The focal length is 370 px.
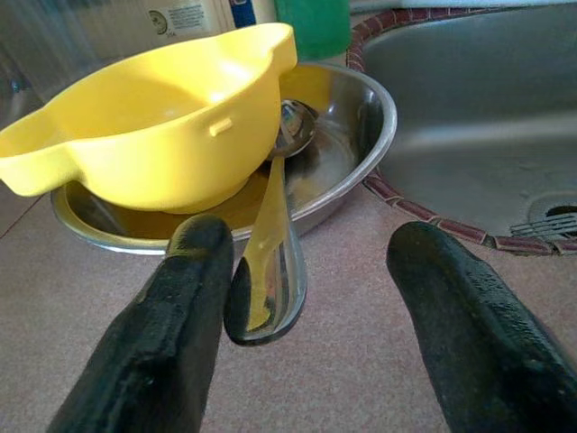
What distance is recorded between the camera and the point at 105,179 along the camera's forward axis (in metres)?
0.134

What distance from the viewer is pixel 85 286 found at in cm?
15.8

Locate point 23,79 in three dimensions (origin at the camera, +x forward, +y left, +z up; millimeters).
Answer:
(233, 177, 90)

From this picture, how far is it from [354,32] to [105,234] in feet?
0.983

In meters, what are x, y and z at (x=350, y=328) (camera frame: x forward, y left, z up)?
(0.122, -0.019, -0.038)

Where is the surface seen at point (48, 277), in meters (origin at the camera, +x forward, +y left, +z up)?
(0.166, 0.114, -0.028)

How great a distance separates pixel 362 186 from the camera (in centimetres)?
17.4

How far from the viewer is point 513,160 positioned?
399 millimetres

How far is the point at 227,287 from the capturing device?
0.093 m

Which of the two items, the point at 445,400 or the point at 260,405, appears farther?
the point at 260,405

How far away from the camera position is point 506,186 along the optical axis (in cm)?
37.7

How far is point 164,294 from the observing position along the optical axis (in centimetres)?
6.5

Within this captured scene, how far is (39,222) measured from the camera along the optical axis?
0.648 ft

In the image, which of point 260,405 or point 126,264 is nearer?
point 260,405

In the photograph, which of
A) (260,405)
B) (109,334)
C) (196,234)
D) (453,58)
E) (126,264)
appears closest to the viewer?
(109,334)

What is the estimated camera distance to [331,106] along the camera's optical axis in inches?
8.06

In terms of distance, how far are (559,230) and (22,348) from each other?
1.321 ft

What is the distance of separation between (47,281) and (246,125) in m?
0.117

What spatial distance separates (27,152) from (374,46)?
1.029 feet

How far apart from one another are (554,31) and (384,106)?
305mm

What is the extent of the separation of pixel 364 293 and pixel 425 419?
1.73 inches

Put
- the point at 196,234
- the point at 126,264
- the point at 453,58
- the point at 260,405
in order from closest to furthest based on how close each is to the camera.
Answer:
the point at 196,234 < the point at 260,405 < the point at 126,264 < the point at 453,58
